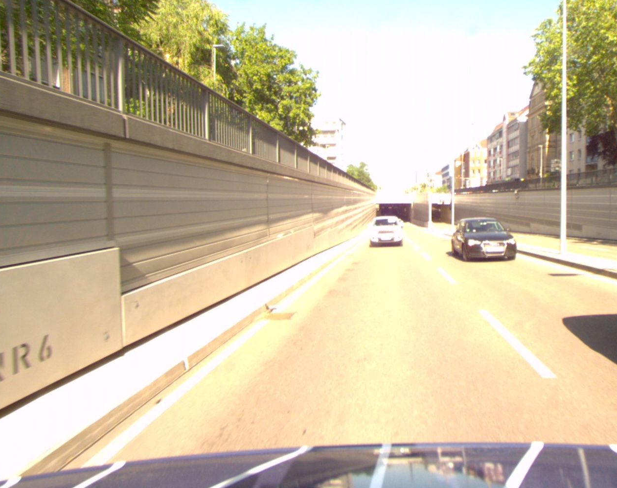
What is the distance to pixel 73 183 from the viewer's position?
14.5 feet

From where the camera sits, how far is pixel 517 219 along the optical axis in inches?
1781

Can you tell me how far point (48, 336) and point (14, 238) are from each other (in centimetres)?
85

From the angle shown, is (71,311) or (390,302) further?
(390,302)

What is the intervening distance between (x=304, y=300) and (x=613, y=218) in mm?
24789

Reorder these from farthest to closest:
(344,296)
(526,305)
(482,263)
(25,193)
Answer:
(482,263) → (344,296) → (526,305) → (25,193)

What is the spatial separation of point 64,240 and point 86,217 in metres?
0.35

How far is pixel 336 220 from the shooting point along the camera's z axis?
23.6 m

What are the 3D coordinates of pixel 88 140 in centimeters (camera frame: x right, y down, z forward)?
(-191, -95, 439)

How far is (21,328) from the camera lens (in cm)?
384

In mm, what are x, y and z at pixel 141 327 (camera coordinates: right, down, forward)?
(-1763, 900, 5410)

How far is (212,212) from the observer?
7517 mm

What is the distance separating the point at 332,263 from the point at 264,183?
6695mm

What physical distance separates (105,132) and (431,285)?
761cm

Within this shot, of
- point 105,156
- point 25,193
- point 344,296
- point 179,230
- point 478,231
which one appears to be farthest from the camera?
point 478,231

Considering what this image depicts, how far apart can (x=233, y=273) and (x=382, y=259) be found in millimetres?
10184

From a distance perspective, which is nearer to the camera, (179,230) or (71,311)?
(71,311)

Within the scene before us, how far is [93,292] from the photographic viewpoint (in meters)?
4.64

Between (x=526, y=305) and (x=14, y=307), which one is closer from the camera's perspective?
(x=14, y=307)

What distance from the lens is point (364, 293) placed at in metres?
9.78

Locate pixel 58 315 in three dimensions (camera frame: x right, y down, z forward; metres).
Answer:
(-2.01, 0.59, 4.21)

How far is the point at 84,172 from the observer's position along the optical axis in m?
4.54

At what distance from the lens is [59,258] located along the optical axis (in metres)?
4.27
